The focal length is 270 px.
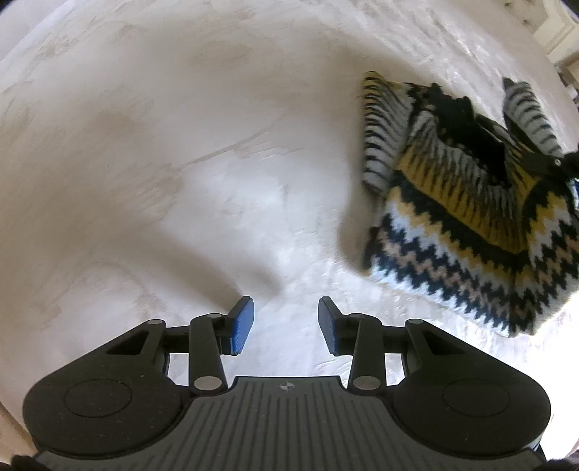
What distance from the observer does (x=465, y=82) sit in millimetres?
320

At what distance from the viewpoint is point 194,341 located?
0.082 m

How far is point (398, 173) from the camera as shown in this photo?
0.209 meters

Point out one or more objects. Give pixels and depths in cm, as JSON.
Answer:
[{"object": "cream bedspread", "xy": [180, 163], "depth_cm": 18.2}, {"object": "small knitted sweater", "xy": [466, 217], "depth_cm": 21.9}]

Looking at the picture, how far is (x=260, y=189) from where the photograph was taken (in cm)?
19.5

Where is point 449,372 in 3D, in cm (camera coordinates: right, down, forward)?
(4.3, 3.5, 5.9)

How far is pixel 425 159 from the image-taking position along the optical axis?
0.727 ft

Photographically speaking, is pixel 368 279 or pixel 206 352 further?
pixel 368 279

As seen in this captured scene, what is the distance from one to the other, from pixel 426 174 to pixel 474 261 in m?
0.094

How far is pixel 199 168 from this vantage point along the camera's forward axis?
185 millimetres

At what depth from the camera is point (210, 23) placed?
221mm

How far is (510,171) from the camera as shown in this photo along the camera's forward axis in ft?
0.755

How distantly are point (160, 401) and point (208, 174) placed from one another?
16.4 centimetres

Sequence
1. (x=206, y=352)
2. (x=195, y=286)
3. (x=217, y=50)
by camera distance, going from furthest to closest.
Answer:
1. (x=217, y=50)
2. (x=195, y=286)
3. (x=206, y=352)

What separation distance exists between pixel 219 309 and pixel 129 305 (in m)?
0.064

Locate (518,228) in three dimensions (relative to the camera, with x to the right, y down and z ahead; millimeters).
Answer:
(255, -18, 223)

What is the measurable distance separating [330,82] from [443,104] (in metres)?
0.135

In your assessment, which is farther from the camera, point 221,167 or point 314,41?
point 314,41
